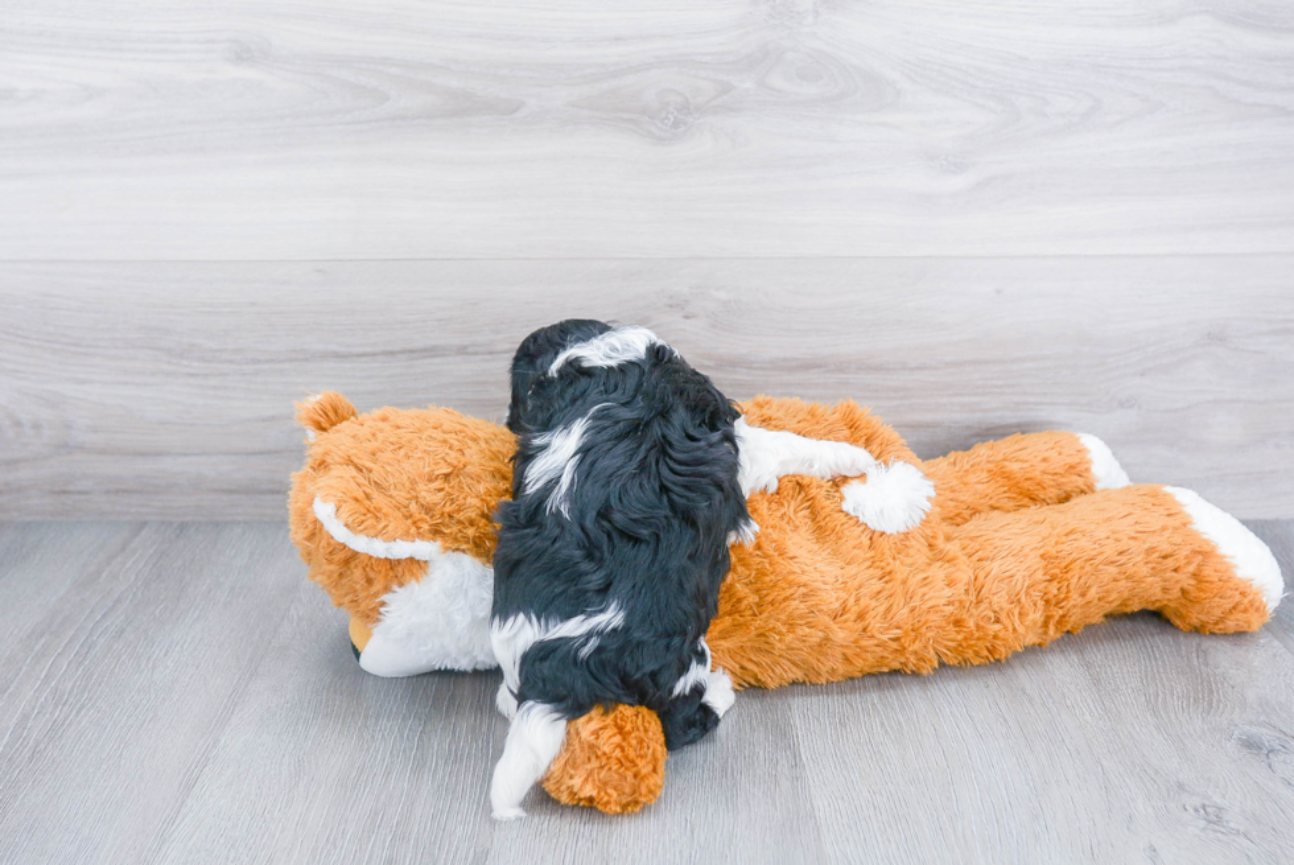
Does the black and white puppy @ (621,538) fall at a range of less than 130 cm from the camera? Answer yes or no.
Yes
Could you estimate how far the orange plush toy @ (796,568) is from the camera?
Its depth is about 86 cm.
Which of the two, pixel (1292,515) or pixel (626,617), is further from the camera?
Pixel (1292,515) sits farther back.
